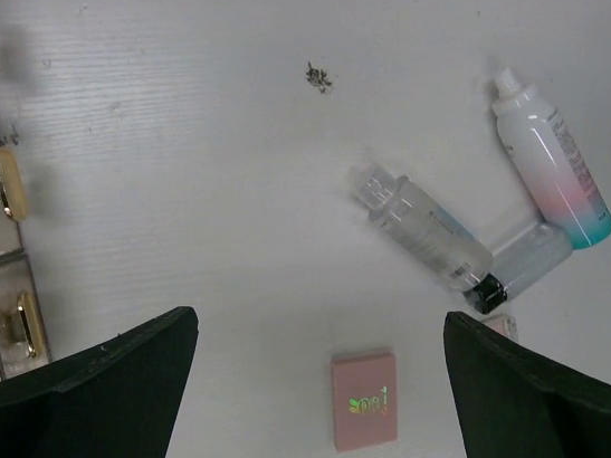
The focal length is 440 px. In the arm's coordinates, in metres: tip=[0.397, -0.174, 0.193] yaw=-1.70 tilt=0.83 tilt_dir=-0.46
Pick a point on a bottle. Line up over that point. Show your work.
Bottle: at (533, 132)
Spot straight below the gripper: (247, 268)
Gap right in the image ~ 0.201 m
Gap up in the image ~ 0.099 m
Image right, in the arm's axes = (cos(yaw), sin(yaw)) = (cos(-1.70), sin(-1.70)) = (-0.129, -0.992)
Image up, in the arm's axes = (-sin(yaw), cos(yaw)) = (0.992, -0.129)
Move = gap right * image right + gap up * image up = 0.201 * (-0.129, -0.992) + 0.099 * (0.992, -0.129) = (0.072, -0.212) m
New position = tip + move = (0.397, -0.174) + (0.072, -0.212) = (0.469, -0.386) m
Distance to move = sqrt(0.072**2 + (-0.212)**2) = 0.224 m
Lined up already (within 0.02 m)? 0.224 >= 0.02, so no
